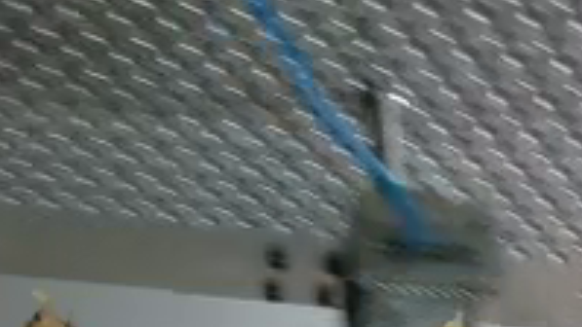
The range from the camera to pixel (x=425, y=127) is 0.40 meters.
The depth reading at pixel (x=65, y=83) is 0.38 meters.
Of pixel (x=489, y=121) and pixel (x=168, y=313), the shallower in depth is pixel (x=489, y=121).
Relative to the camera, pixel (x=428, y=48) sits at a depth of 0.37 meters.
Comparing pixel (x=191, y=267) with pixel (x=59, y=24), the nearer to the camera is pixel (x=59, y=24).
